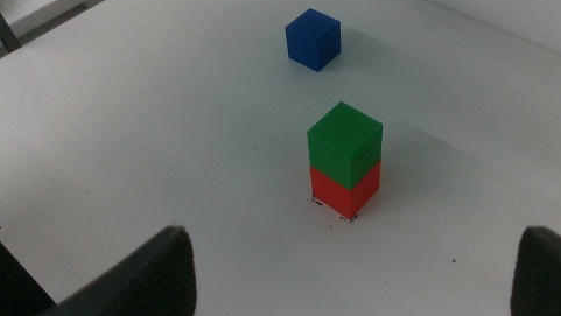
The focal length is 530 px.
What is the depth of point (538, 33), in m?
0.693
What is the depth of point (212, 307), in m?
0.464
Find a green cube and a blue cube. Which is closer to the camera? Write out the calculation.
Green cube: pixel (344, 137), depth ≈ 46.5 cm
Blue cube: pixel (314, 29), depth ≈ 65.3 cm
Comparison: 46.5 < 65.3
Answer: green cube
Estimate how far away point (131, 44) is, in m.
0.715
